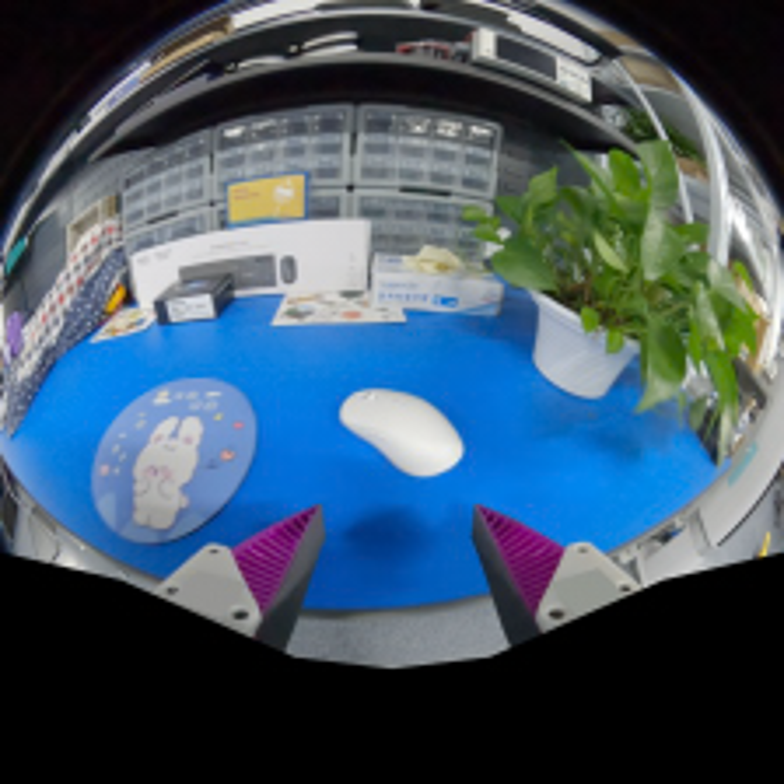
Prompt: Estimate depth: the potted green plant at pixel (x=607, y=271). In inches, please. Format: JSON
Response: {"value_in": 9.7}

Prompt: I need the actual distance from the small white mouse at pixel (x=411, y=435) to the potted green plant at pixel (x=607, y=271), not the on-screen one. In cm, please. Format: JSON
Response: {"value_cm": 26.8}

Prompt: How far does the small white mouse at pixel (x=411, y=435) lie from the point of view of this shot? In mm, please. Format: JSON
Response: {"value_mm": 249}

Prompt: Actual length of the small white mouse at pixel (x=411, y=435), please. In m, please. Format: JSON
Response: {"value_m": 0.108}

